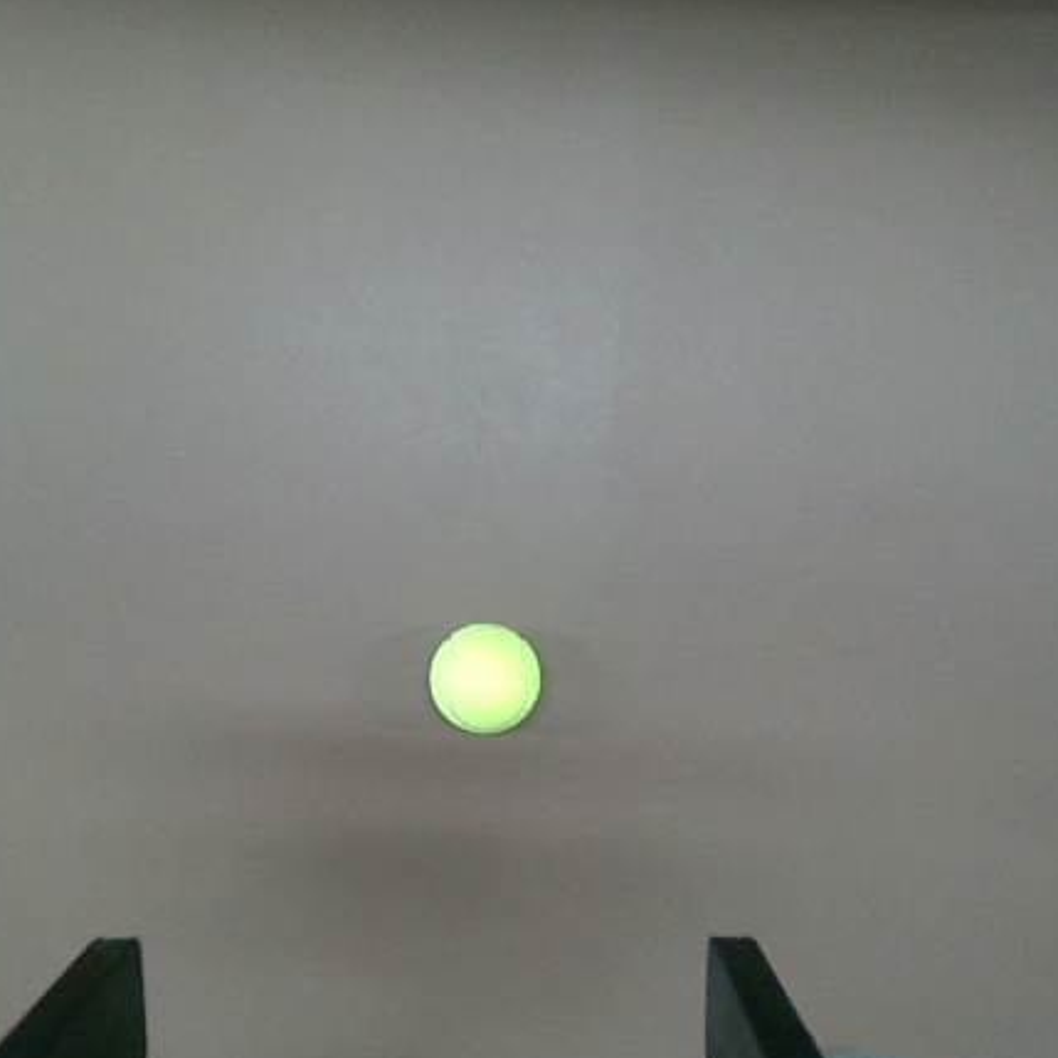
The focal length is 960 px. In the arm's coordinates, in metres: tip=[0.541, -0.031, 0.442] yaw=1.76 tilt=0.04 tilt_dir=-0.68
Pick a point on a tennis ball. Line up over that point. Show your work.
Tennis ball: pixel (484, 667)
Spot straight below the gripper: (493, 611)
Gap right in the image ≈ -0.005 m
Gap up in the image ≈ -0.026 m
Image right, in the arm's axes = (cos(yaw), sin(yaw)) = (cos(1.76), sin(1.76)) = (-0.188, 0.982)
Image up, in the arm's axes = (-sin(yaw), cos(yaw)) = (-0.982, -0.188)
Move = gap right * image right + gap up * image up = -0.005 * (-0.188, 0.982) + (-0.026) * (-0.982, -0.188) = (0.026, 0.000) m
New position = tip + move = (0.541, -0.031) + (0.026, 0.000) = (0.567, -0.031) m
Length of the move = sqrt(0.026^2 + 0.000^2) = 0.026 m
Lined up already (within 0.02 m)? 0.026 >= 0.02, so no
